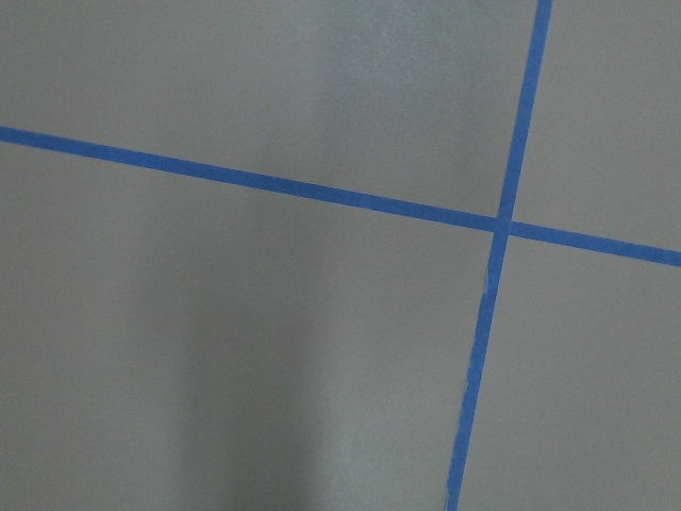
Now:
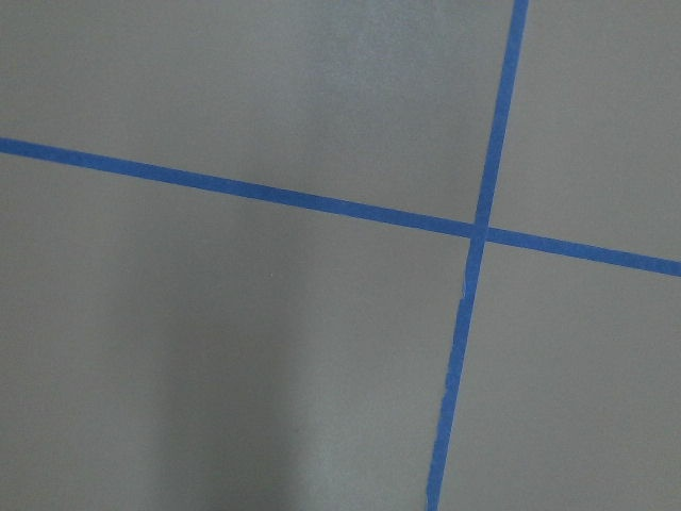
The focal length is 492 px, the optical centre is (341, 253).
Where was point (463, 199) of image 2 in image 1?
[486, 193]
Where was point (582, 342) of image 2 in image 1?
[606, 337]
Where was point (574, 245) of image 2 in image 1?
[598, 239]
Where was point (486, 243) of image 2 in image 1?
[510, 237]
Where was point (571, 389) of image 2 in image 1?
[595, 384]
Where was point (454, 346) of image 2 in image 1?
[476, 340]
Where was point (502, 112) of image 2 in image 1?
[527, 105]
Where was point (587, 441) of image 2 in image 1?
[610, 437]
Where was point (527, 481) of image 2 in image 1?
[548, 476]
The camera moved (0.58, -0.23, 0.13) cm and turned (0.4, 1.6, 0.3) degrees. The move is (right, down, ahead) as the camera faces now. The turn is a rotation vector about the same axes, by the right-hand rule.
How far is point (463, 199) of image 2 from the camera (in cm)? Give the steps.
Same point in image 1: (486, 193)
Lens distortion: small
Corrected for the turn = (486, 193) rotated by (-0.4, -1.6, -0.3) degrees = (471, 196)
Shift in x = 471 − 463 = 8 px, too small to triangulate
Estimated depth ≈ 33.6 cm
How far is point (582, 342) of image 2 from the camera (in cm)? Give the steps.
Same point in image 1: (606, 337)
Lens distortion: small
Corrected for the turn = (606, 337) rotated by (-0.4, -1.6, -0.3) degrees = (589, 338)
Shift in x = 589 − 582 = 7 px, too small to triangulate
Estimated depth ≈ 33.7 cm
